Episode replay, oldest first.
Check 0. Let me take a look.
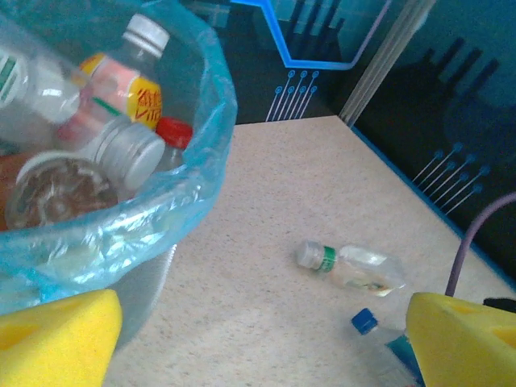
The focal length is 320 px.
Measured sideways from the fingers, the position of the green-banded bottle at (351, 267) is one hundred thirty-two millimetres right.
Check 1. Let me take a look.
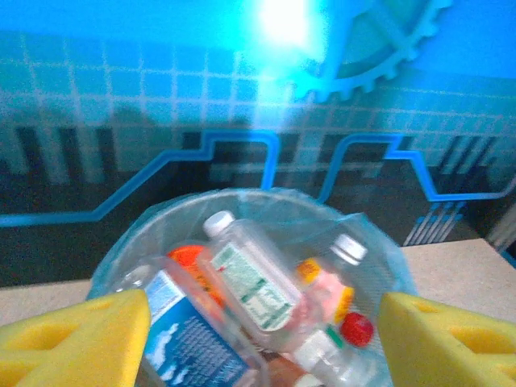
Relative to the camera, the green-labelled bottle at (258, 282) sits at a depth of two hundred fifty millimetres.
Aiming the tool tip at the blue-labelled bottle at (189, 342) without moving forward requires forty-four millimetres left and ninety-five millimetres down.
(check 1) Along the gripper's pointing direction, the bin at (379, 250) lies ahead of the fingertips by one hundred seventy-four millimetres.
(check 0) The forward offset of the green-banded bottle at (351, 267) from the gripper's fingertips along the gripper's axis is three hundred one millimetres.
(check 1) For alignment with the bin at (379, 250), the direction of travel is right.
